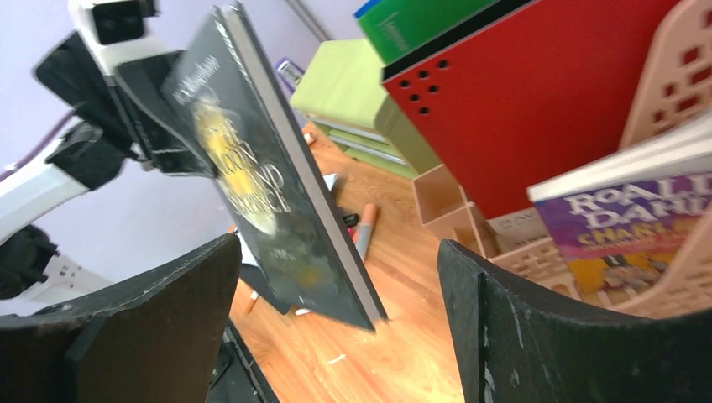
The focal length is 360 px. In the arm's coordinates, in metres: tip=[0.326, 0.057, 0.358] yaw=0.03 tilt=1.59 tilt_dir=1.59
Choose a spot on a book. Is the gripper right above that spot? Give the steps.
Book: at (221, 91)
Spot straight below the gripper: (539, 402)
Offset right in the image ≈ -0.064 m
Offset up in the image ≈ 0.114 m
Image right, in the arm's axes = (cos(yaw), sin(yaw)) = (cos(0.03), sin(0.03)) = (1.000, 0.030)
Image up, in the arm's axes = (-sin(yaw), cos(yaw)) = (-0.030, 1.000)
Move = offset right × image right + offset up × image up = -0.064 × (1.000, 0.030) + 0.114 × (-0.030, 1.000) = (-0.067, 0.112) m
New position = tip + move = (0.326, 0.057) + (-0.067, 0.112) = (0.259, 0.169) m
Length of the move = √((-0.067)² + 0.112²) = 0.131 m
Lined up (within 0.02 m)? 0.131 ≥ 0.02, so no
